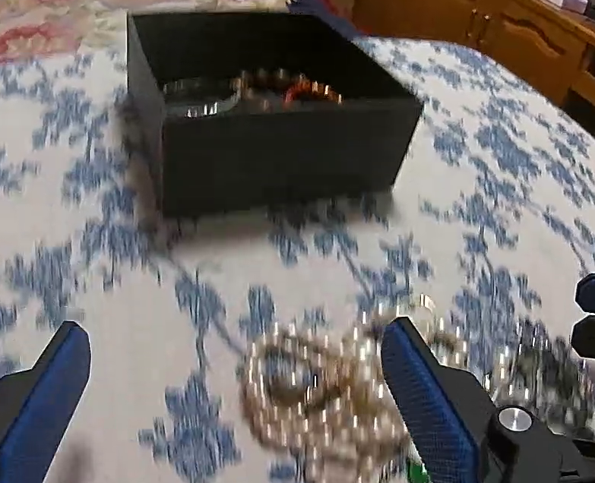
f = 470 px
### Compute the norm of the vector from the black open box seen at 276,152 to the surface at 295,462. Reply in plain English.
Straight line: 5.0 inches.

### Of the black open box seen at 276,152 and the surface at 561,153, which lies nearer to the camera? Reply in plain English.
The nearer one is the black open box seen at 276,152.

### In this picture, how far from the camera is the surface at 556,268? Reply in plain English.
About 9.5 inches from the camera.

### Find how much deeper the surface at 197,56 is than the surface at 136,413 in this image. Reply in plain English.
Around 5.2 inches, I think.

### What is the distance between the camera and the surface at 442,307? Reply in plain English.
About 8.1 inches.

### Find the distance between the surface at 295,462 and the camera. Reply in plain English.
It's 5.7 inches away.

